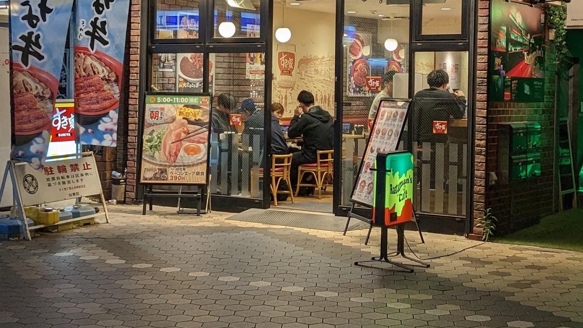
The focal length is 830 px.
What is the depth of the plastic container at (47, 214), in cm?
1028.1
